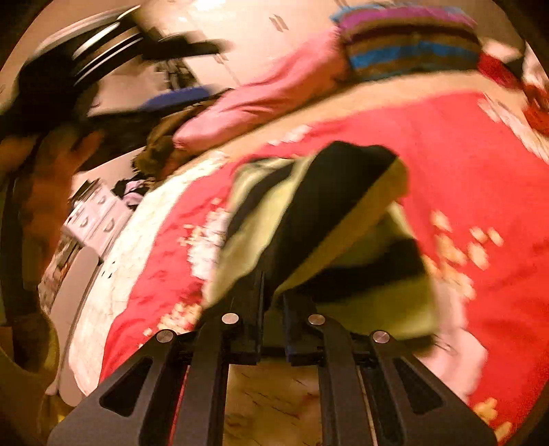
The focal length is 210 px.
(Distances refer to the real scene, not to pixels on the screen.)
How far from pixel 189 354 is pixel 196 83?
3.456 meters

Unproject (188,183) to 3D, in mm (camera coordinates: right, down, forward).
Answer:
(-294, -148, 691)

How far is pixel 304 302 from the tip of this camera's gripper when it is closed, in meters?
0.044

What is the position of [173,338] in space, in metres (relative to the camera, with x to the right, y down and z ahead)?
(-0.035, 0.040, 0.062)

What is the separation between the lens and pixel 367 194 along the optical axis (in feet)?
0.289

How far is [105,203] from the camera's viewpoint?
1.351 m

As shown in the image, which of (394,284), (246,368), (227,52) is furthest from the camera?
(227,52)

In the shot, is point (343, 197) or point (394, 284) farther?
point (394, 284)

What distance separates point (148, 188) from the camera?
1.703m

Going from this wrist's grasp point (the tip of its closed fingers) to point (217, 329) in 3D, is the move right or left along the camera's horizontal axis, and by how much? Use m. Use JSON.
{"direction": "left", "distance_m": 0.021}

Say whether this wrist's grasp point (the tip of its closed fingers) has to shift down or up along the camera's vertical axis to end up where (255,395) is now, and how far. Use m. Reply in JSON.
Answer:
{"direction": "down", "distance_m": 0.118}

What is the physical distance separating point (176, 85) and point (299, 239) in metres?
3.543

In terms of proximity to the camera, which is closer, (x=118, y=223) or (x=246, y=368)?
(x=246, y=368)

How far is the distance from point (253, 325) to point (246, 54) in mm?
2676

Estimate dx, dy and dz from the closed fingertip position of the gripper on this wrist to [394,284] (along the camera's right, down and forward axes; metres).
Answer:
(0.091, 0.008, 0.005)

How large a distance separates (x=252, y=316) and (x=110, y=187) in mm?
2333

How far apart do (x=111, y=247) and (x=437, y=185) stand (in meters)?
1.886

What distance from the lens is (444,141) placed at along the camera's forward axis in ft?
0.727

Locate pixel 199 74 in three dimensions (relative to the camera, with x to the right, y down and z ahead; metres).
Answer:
(-0.893, -1.858, 1.976)

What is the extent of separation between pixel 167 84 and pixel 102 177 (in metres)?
1.903

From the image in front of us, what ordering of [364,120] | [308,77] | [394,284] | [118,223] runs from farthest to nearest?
1. [118,223]
2. [308,77]
3. [364,120]
4. [394,284]

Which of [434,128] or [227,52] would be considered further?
[227,52]

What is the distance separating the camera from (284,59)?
2.140 feet

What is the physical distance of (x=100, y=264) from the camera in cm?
116.0

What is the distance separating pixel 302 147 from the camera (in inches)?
16.00

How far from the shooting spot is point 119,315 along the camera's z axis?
345 millimetres

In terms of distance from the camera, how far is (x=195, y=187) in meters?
0.564
